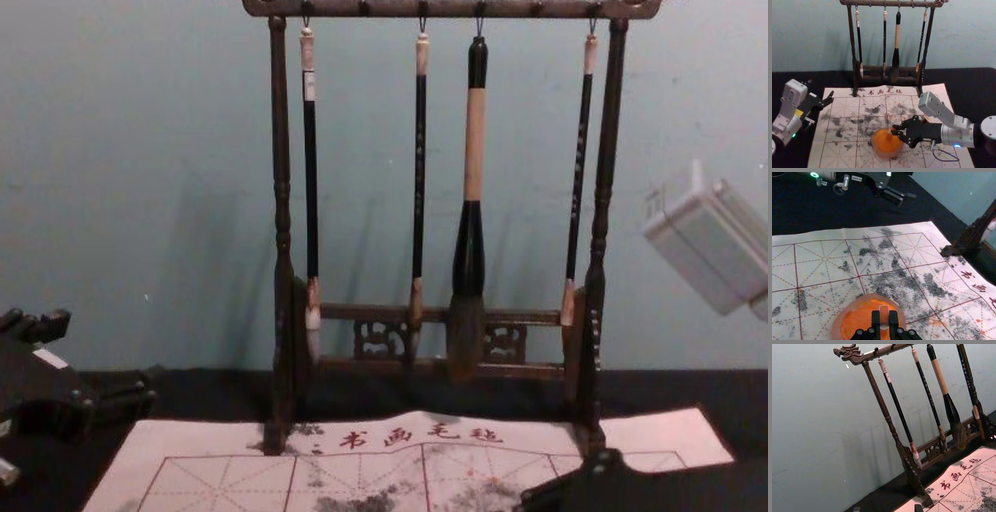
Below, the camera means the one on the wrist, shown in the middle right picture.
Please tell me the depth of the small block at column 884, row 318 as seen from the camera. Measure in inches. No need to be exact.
6 in
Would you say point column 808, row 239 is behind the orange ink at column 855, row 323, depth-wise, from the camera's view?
yep
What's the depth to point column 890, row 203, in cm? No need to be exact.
51 cm
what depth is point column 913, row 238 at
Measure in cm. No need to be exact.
41 cm
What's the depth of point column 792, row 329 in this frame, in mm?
212 mm
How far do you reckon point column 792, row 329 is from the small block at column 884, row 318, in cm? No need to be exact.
14 cm
